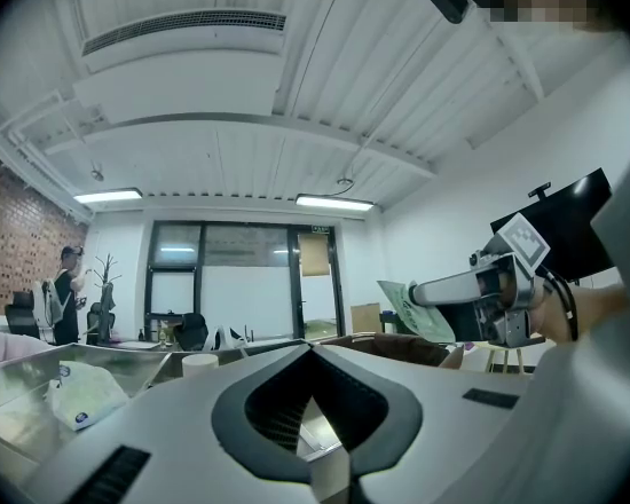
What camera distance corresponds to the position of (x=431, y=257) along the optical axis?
2.617 metres

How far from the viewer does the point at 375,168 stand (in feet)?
8.336

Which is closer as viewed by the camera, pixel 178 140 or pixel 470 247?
pixel 178 140

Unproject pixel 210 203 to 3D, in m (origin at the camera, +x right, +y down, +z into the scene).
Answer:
(-1.794, -0.851, 2.661)

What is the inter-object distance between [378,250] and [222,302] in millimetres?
3212

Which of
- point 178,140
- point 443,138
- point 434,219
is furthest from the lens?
point 434,219

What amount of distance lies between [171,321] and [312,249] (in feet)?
9.653

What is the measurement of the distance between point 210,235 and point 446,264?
4088 millimetres

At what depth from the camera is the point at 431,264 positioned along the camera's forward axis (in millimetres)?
2614

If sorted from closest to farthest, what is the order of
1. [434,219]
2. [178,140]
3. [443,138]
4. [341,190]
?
[178,140] → [443,138] → [434,219] → [341,190]

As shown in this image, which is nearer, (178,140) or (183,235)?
(178,140)

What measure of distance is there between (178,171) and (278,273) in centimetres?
235.5

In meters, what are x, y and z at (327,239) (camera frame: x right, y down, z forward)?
(0.261, -0.263, 3.744)

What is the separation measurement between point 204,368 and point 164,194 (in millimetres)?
3351

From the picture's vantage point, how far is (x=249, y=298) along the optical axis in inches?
112.45

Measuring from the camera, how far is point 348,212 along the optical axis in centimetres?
373.5

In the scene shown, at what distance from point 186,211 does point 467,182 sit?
455.5 centimetres

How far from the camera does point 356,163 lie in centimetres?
239.8

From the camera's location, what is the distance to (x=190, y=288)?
100.98 inches

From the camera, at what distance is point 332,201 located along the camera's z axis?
2512 mm

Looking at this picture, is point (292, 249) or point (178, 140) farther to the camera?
point (292, 249)

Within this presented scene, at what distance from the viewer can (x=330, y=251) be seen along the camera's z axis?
12.105 ft

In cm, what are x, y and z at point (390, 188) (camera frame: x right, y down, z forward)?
(144.1, -123.5, 309.4)
